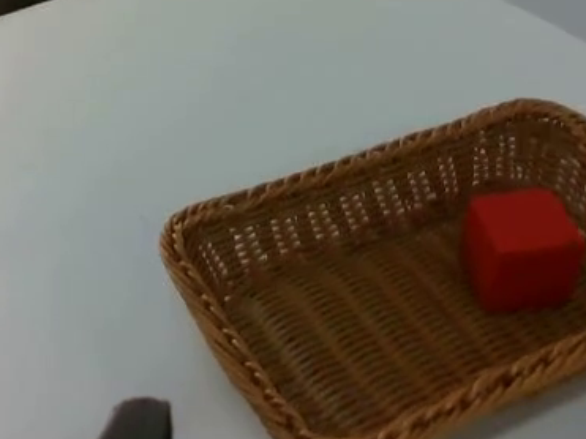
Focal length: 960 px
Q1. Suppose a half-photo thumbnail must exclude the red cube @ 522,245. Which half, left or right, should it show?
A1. Left

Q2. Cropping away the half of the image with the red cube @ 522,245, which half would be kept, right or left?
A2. Left

